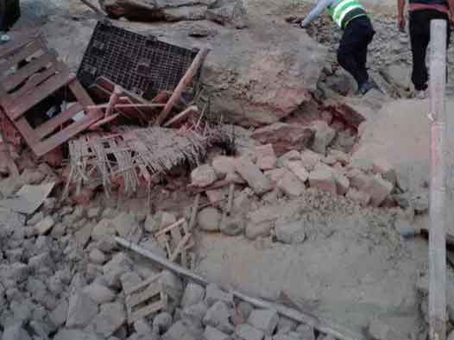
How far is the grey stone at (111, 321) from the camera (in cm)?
434.8
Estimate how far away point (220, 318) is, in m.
4.316
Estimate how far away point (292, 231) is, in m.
5.023
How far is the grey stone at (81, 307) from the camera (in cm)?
436.7
